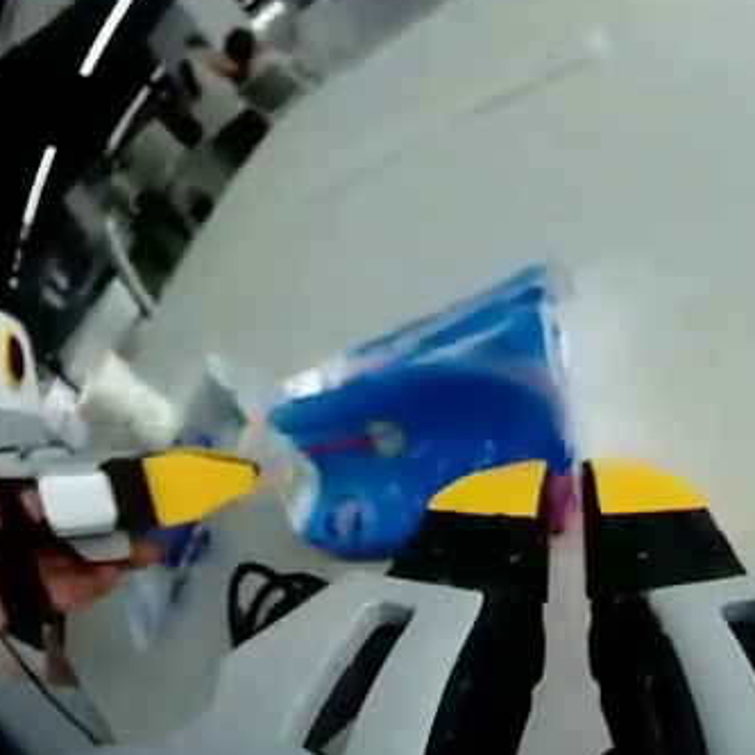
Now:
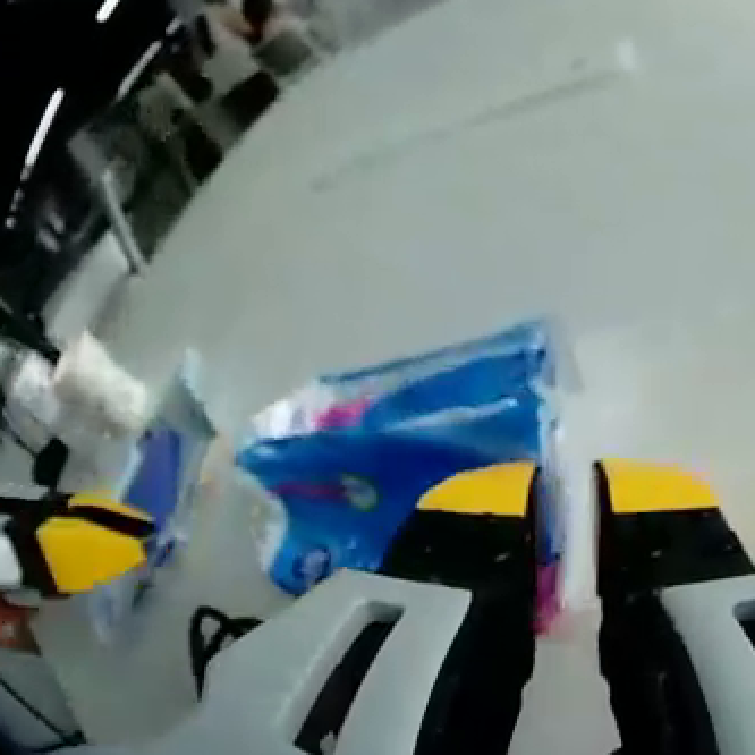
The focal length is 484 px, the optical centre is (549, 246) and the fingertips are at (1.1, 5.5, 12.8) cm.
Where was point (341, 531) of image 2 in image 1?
[370, 480]
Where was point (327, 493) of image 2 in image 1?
[356, 443]
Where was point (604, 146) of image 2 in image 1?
[582, 123]
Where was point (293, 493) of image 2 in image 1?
[324, 449]
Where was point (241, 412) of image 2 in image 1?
[271, 387]
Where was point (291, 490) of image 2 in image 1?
[322, 448]
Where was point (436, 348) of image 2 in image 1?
[446, 305]
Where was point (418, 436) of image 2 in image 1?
[441, 367]
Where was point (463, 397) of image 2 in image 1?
[481, 327]
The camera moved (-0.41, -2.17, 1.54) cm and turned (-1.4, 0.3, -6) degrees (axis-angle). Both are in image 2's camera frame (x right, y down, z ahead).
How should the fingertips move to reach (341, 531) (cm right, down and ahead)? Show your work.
Same point in image 1: (370, 480)
Lens distortion: too large to triangulate
Estimated depth ≈ 13.9 cm
Right of the camera ≈ -7.5 cm
Down from the camera ≈ 10.2 cm
From the fingertips = (right, down, depth) − fingertips = (-7.5, 10.2, 13.9) − (1.1, 5.5, 12.8) = (-8.6, 4.7, 1.1) cm
Between the fingers? no
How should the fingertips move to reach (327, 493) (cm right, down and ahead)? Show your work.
Same point in image 1: (356, 443)
Lens distortion: too large to triangulate
Estimated depth ≈ 14.3 cm
Right of the camera ≈ -8.0 cm
Down from the camera ≈ 8.8 cm
From the fingertips = (right, down, depth) − fingertips = (-8.0, 8.8, 14.3) − (1.1, 5.5, 12.8) = (-9.1, 3.3, 1.5) cm
Between the fingers? no
